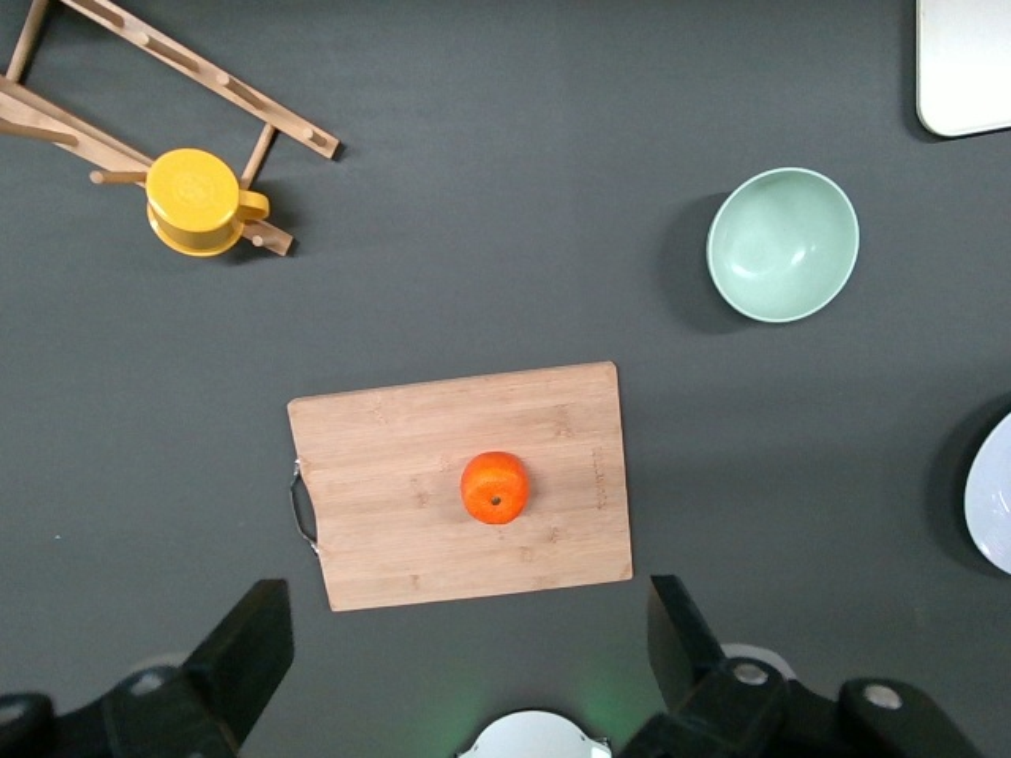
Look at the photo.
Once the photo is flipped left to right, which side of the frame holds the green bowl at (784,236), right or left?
left
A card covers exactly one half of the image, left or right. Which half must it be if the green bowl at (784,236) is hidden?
right
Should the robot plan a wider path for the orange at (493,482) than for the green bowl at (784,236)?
no
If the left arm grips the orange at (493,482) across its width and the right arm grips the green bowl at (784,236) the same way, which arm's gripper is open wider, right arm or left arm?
right arm
